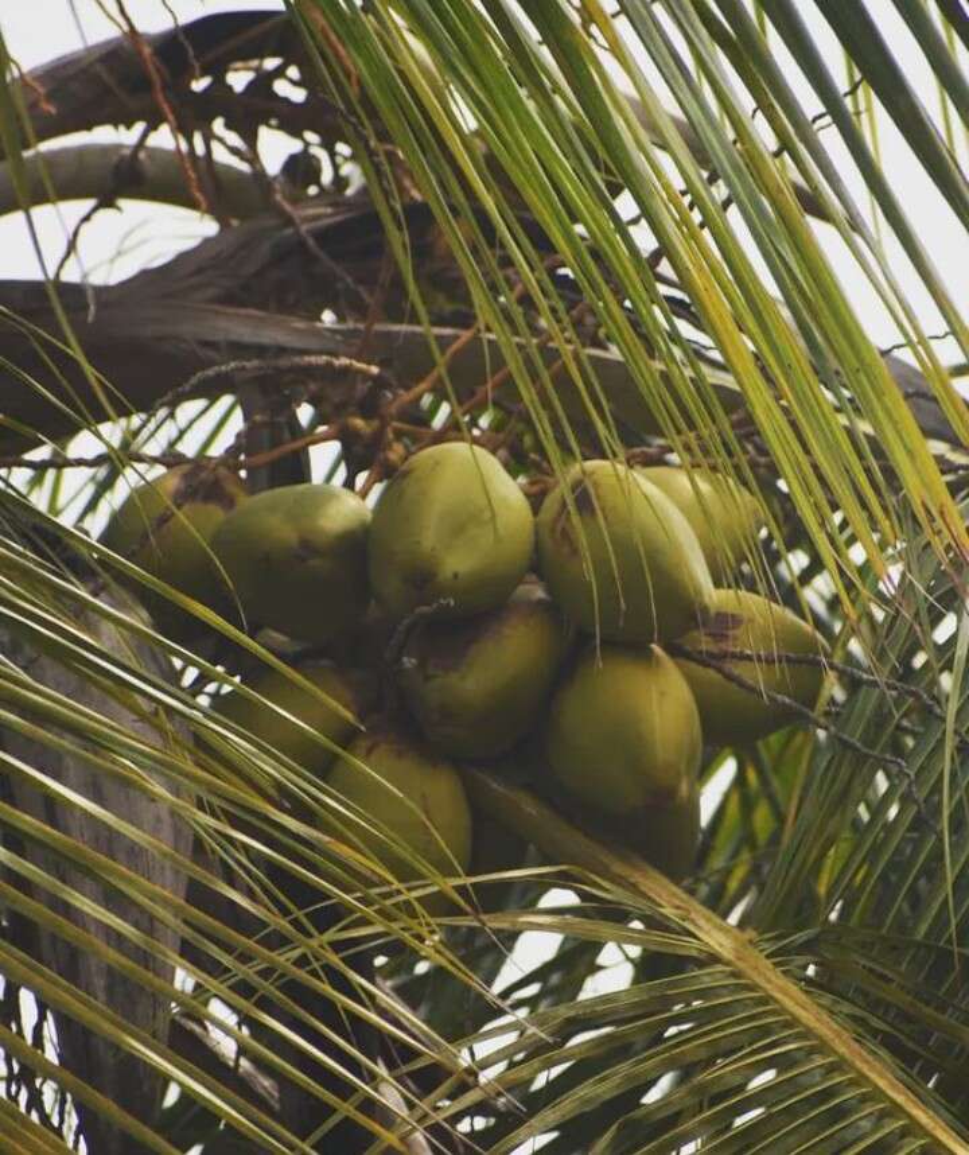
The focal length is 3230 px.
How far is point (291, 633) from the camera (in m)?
4.020
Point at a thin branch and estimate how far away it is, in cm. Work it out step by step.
Pixel: (801, 715)
Endpoints: (672, 642), (927, 815)
Span in pixels = √((927 - 672)² + (815 - 642)²) = 308 px
True span ≈ 36.9 cm
Distance = focal length × true span / span in pixels = 3230 × 36.9 / 308 = 387.0 cm
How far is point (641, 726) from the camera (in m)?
3.857
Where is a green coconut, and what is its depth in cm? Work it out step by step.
Pixel: (404, 808)
Endpoints: (353, 742), (455, 874)
Span in pixels = √((455 - 353)² + (874 - 742)²) = 167 px
True span ≈ 20.2 cm
Distance = focal length × true span / span in pixels = 3230 × 20.2 / 167 = 390.7 cm
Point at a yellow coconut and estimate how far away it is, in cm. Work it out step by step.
Pixel: (621, 556)
Endpoints: (561, 486), (684, 632)
Span in pixels = √((684 - 561)² + (632 - 486)²) = 191 px
True span ≈ 22.7 cm
Distance = focal length × true span / span in pixels = 3230 × 22.7 / 191 = 383.9 cm
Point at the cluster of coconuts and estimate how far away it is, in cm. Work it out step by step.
Pixel: (490, 636)
Endpoints: (102, 539), (813, 695)
Span in pixels = √((813 - 102)² + (695 - 539)²) = 728 px
True span ≈ 88.4 cm
Distance = focal length × true span / span in pixels = 3230 × 88.4 / 728 = 392.2 cm
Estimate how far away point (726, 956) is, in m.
3.773
